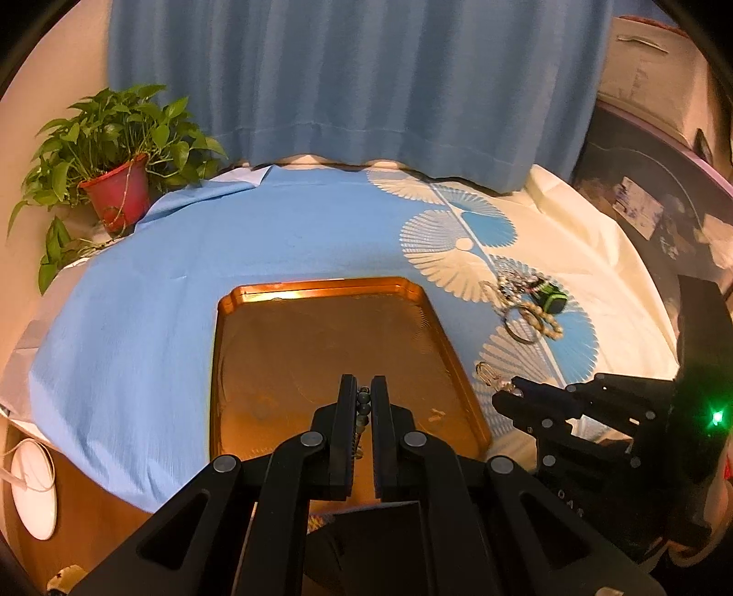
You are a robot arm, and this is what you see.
Please report the distance between the lens and the surface at (137, 216). Report lengths in mm. A rough figure will do. 376 mm
Compare the depth of the surface at (225, 245) and the surface at (351, 351); which is closer to the camera? the surface at (351, 351)
Tell me the distance from the camera to the surface at (192, 438). Report lengths in mm. A rough figure will do. 202 mm
distance from camera to the surface at (363, 129) in mm? A rough figure will do. 542 mm
How far does the surface at (321, 222) lie from the point of view of this shot in mm? A rough figure will do. 457 mm
